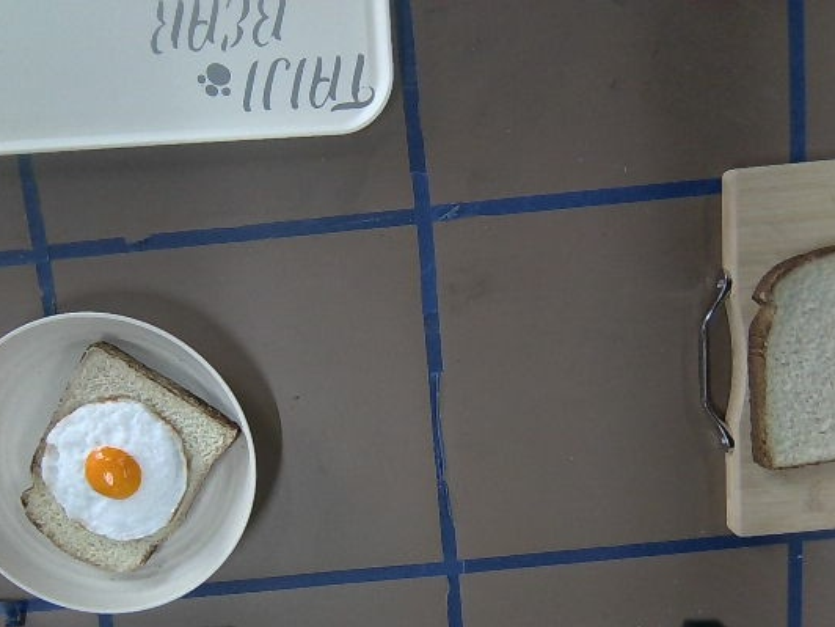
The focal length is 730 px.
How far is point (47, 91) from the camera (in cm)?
44.4
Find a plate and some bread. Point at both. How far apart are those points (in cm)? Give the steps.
Plate: pixel (5, 401), depth ≈ 47.2 cm
Bread: pixel (109, 373), depth ≈ 45.7 cm
Difference in the image plane ≈ 7.6 cm
Depth difference = 47.2 − 45.7 = 1.5 cm
Total distance = √(difference in the image plane² + depth difference²) = √(7.6² + 1.5²) = 7.7 cm
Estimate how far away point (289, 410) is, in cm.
48.2
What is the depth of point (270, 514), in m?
0.495
